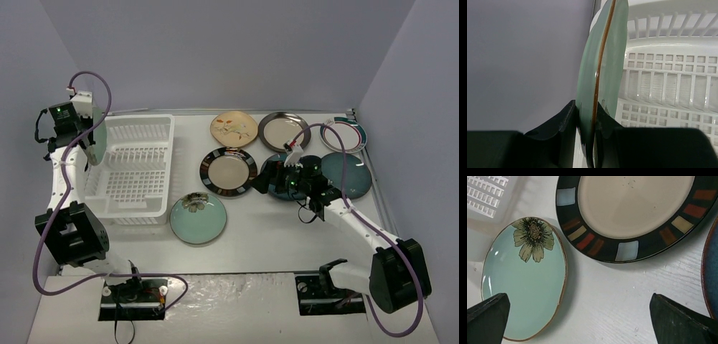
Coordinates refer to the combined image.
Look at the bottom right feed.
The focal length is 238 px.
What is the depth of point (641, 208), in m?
0.289
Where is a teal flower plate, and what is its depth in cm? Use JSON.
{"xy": [526, 278], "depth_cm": 39.1}
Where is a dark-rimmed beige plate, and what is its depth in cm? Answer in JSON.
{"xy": [642, 181], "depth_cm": 29.4}
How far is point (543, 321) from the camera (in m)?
0.344
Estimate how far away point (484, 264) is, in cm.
43.4
